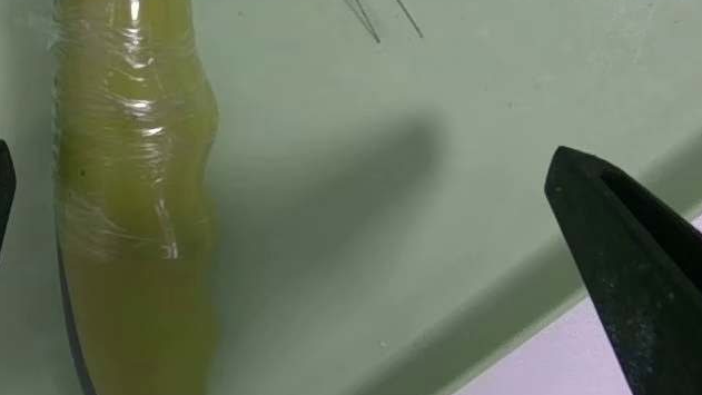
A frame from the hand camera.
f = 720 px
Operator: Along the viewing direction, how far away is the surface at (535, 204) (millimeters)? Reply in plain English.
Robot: From the viewpoint of this photo, the surface at (535, 204) is 166 millimeters away.
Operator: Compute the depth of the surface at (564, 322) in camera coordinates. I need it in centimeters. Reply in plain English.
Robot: The surface at (564, 322) sits 17.8 centimeters from the camera.
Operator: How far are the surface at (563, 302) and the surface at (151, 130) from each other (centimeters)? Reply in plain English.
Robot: The segment joining the surface at (563, 302) and the surface at (151, 130) has a length of 9.7 centimeters.
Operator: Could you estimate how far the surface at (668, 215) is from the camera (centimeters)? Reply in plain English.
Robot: The camera is separated from the surface at (668, 215) by 10.7 centimeters.
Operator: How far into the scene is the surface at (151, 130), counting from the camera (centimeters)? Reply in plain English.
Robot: The distance from the camera to the surface at (151, 130) is 11.4 centimeters.
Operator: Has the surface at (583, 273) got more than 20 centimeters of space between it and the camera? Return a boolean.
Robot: False
